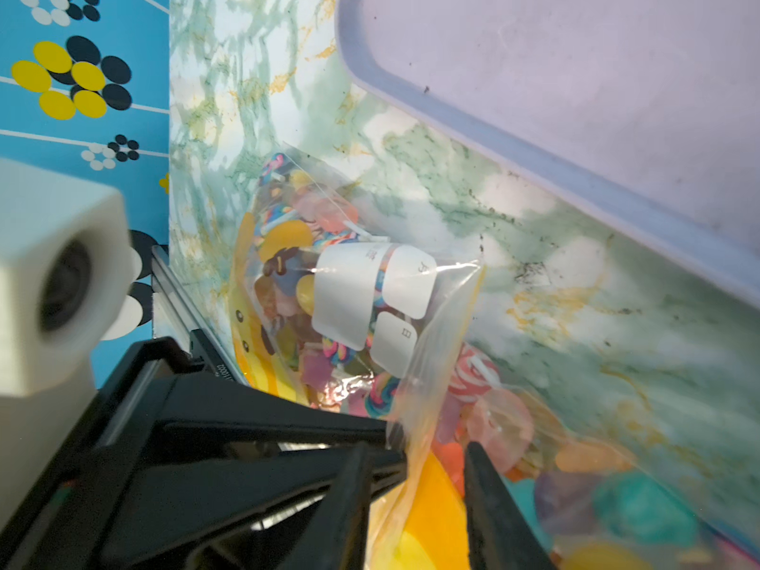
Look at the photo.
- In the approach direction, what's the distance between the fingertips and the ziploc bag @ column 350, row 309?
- 6.2 centimeters
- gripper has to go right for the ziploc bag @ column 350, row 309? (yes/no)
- no
